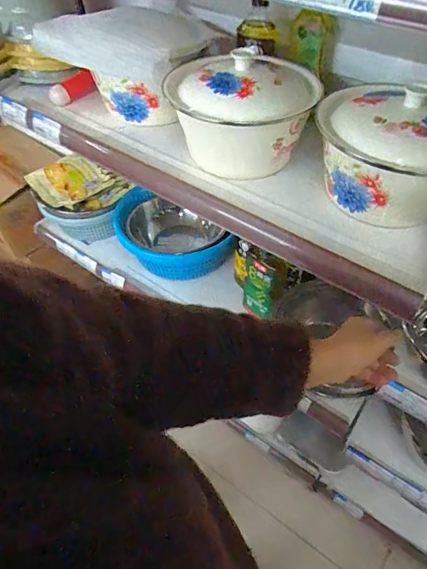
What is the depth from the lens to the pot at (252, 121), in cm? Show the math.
Opposite edges: (162, 91), (324, 92)
Real span across the line of sight ≈ 24.2 cm
Span in the image = √((324 − 162)² + (92 − 91)²) = 162 px
Focal length ≈ 400 px
Depth = focal length × real span / span in the image = 400 × 24.2 / 162 = 59.8 cm
